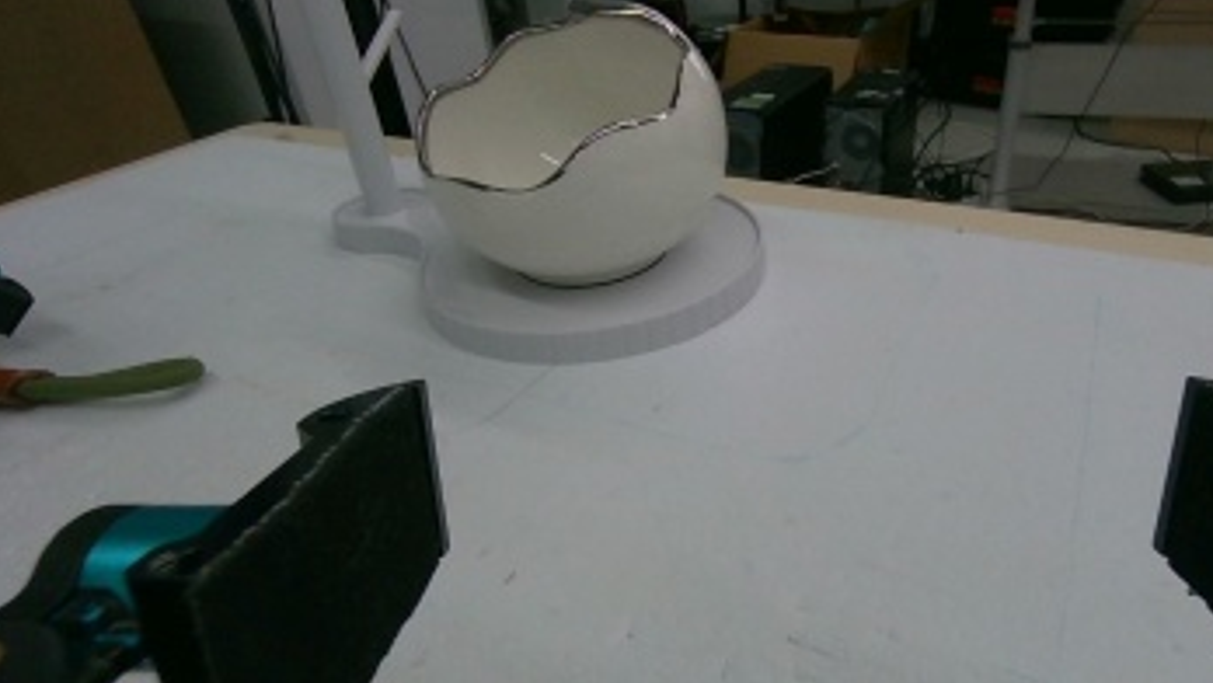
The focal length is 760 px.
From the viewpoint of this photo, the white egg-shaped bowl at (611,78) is 0.360 meters away.
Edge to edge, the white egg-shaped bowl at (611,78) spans 0.122 meters.
